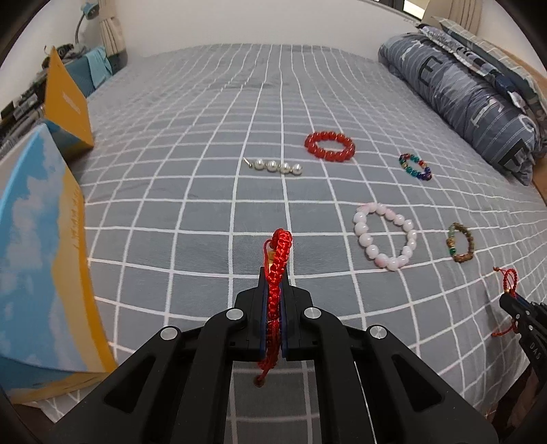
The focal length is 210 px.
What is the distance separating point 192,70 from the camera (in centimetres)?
58.9

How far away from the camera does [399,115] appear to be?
436mm

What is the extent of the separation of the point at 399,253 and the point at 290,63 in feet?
2.689

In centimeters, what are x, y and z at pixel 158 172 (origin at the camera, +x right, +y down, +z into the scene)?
(-13.7, -6.3, 22.2)

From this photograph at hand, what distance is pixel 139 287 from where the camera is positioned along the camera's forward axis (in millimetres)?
142

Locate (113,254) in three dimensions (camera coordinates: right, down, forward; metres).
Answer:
(-0.149, 0.028, 0.155)

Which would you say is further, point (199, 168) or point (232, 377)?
point (199, 168)

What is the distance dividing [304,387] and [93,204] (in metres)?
0.285

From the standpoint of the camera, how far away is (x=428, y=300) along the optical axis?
0.471 ft

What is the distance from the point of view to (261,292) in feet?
0.309

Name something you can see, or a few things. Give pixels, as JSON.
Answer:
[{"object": "brown bead bracelet", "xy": [463, 257]}, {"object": "open blue-and-yellow box", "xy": [41, 256]}, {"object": "pink bracelet", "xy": [362, 229]}, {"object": "multicolour bracelet", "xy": [408, 168]}, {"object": "red braided cord bracelet", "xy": [280, 244]}, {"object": "red bead bracelet", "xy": [342, 155]}]

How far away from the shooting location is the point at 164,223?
17.8cm

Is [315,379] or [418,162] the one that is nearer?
[315,379]

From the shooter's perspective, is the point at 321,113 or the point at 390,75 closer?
the point at 321,113

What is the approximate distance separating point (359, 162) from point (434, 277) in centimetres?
17.3

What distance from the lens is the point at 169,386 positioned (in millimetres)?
44

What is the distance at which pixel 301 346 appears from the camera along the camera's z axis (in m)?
0.063

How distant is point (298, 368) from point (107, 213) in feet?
0.775
